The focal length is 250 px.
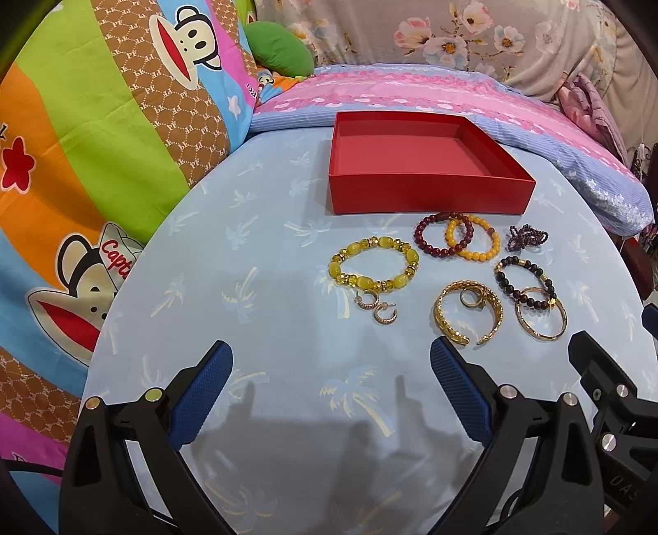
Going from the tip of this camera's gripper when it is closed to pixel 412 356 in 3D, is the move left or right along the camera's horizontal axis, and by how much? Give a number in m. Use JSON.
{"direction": "right", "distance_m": 0.059}

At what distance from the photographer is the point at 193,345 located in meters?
0.185

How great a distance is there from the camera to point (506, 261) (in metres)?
0.199

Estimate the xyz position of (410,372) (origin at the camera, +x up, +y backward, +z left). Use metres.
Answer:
(-0.072, -0.157, -0.056)

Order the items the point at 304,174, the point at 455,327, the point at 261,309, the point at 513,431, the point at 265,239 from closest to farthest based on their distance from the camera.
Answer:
1. the point at 513,431
2. the point at 455,327
3. the point at 261,309
4. the point at 265,239
5. the point at 304,174

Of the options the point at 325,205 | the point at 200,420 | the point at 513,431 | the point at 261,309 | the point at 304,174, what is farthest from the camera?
the point at 304,174

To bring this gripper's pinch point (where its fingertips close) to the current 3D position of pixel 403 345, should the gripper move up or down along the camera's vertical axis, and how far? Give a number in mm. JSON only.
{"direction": "down", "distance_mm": 21}

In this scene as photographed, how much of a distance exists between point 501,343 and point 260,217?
276mm

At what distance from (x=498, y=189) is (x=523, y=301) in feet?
0.413

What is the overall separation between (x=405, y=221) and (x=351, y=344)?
0.145 metres

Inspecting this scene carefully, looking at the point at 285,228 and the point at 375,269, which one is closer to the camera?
the point at 375,269

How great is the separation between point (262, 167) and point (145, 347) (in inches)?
12.21

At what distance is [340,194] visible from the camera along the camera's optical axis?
0.812 feet

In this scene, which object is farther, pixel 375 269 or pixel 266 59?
pixel 266 59

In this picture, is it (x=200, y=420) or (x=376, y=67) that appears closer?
(x=200, y=420)

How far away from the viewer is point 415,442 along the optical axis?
0.124 metres

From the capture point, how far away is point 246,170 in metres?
0.372

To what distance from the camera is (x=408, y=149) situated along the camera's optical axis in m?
0.363

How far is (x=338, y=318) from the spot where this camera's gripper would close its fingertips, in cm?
6.2

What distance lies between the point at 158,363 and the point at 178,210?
0.744 ft

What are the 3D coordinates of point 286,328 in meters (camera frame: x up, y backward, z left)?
(-0.047, -0.191, 0.033)

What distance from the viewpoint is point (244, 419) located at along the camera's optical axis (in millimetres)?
145

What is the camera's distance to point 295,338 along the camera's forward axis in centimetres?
18.5

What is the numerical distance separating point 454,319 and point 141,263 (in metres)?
0.343

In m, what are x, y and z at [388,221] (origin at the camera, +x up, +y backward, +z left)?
(0.048, -0.256, -0.062)

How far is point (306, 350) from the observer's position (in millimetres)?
178

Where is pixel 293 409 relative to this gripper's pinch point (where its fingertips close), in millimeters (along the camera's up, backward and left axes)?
(-60, -19, 23)
